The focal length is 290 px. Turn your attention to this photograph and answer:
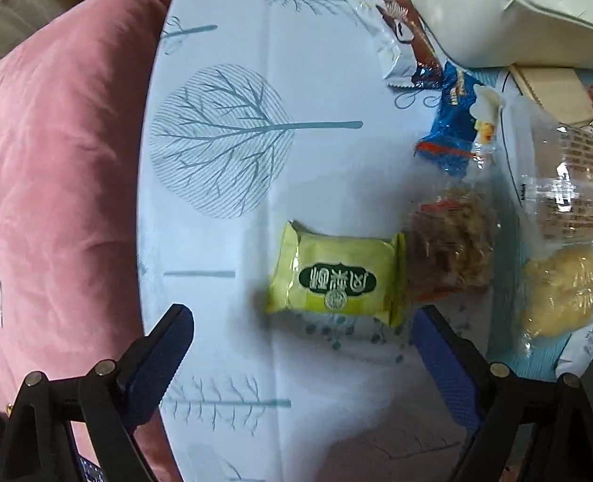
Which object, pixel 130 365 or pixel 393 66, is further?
pixel 393 66

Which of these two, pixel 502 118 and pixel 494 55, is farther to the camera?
pixel 502 118

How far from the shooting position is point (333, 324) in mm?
159

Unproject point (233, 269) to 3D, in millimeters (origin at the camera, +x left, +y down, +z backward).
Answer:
(35, 16, -159)

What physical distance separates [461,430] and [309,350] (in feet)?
0.47

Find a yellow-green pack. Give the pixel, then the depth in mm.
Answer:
(338, 276), 142 mm

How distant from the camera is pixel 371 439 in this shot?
0.520 feet

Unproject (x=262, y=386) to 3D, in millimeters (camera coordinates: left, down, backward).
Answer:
(21, 87, -159)

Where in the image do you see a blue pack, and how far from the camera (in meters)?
(454, 122), 0.141 meters

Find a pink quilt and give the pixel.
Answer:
(43, 192)

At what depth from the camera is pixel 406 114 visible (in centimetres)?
15.8

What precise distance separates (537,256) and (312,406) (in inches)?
6.95

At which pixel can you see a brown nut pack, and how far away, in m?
(451,249), 0.132 m

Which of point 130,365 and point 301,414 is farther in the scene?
point 301,414

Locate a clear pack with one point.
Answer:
(574, 188)

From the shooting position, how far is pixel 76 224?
0.982 ft

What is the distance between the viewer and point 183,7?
0.523ft

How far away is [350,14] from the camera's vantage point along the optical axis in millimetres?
159

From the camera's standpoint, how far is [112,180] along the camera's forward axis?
1.101 ft

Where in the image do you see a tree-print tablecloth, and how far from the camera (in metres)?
(254, 52), 0.159 metres

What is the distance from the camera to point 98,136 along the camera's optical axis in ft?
1.02

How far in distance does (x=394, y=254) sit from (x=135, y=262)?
361 mm

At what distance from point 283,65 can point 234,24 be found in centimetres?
5.4
